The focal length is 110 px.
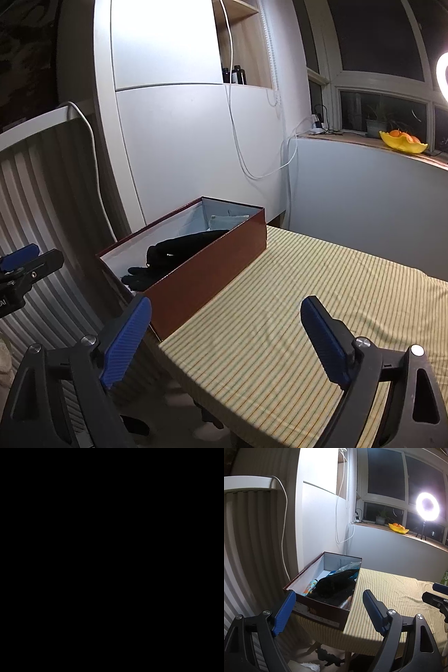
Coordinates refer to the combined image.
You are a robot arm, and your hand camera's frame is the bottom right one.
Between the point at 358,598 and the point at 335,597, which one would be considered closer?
the point at 335,597

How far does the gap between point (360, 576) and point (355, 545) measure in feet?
1.468

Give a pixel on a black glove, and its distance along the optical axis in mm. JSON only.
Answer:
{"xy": [334, 587], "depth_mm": 312}

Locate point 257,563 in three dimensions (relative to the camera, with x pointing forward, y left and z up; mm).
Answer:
(295, 272, -12)

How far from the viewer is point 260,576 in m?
0.319

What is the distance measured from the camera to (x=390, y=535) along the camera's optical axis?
30.17 inches

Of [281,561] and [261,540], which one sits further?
[281,561]

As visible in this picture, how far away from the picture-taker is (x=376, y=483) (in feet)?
3.794

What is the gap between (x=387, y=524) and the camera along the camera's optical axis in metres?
1.298

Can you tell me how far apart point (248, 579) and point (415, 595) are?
26.96 inches

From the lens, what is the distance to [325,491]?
0.396 meters

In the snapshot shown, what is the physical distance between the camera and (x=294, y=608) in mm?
269

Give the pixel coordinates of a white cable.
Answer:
(284, 525)

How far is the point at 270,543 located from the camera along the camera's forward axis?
32.3 cm

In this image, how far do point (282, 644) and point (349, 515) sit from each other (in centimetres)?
107.5

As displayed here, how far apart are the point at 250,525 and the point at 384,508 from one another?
5.086 ft

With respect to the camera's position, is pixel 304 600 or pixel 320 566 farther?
pixel 320 566

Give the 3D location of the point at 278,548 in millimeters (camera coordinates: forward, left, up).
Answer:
(330, 201, 42)

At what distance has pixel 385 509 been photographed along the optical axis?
1.277m
